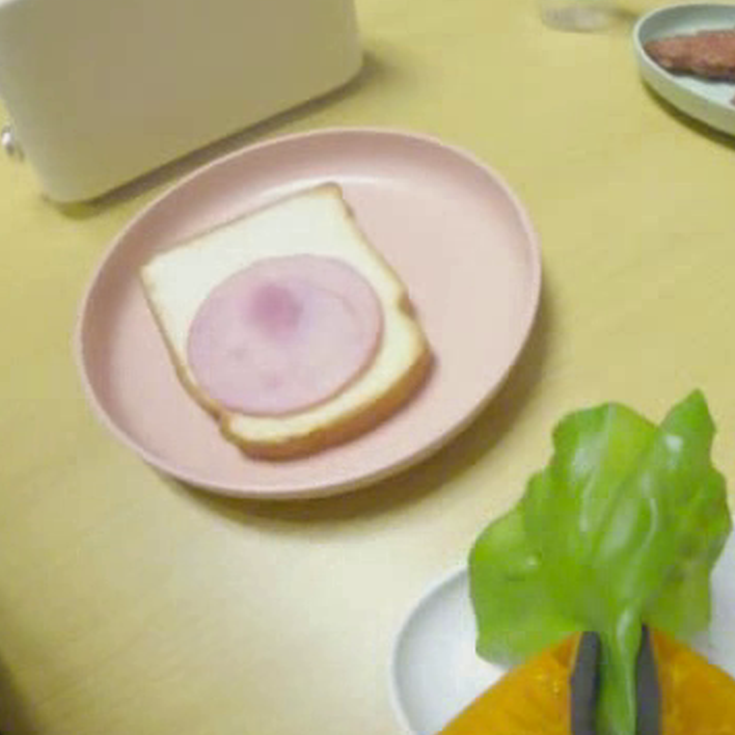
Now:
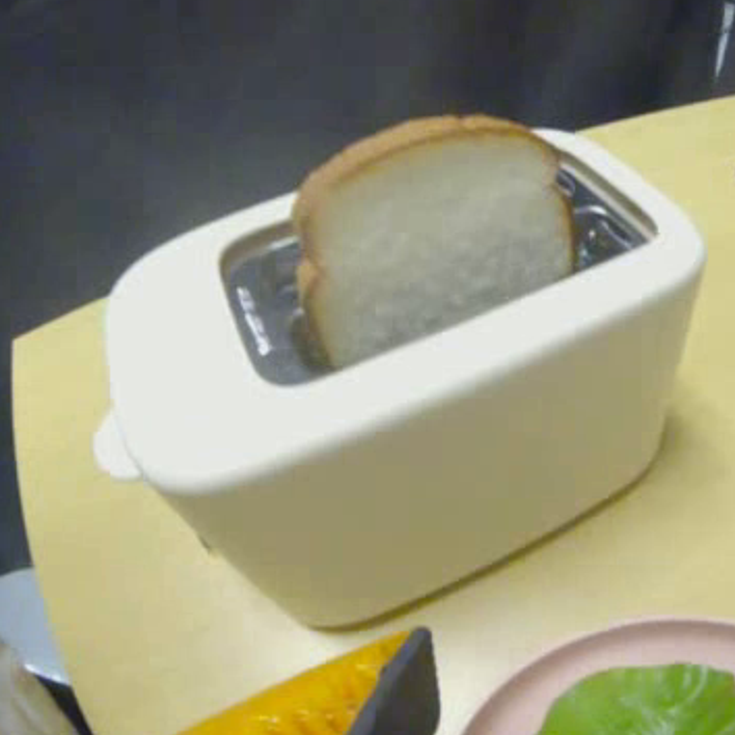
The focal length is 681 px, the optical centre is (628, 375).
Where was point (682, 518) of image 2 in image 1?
[376, 120]
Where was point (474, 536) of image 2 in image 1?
[189, 100]
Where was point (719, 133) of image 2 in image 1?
out of view
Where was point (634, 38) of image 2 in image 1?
out of view
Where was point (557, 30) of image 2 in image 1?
out of view
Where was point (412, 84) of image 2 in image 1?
out of view
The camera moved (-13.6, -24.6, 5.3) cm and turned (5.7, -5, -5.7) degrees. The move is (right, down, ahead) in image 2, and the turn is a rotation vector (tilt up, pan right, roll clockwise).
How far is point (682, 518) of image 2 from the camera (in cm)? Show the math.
Match in image 1: (376, 120)
Lens distortion: too large to triangulate
Depth: about 35.6 cm
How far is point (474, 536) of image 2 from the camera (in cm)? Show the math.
Match in image 1: (189, 100)
Lens distortion: too large to triangulate
Depth: about 27.6 cm
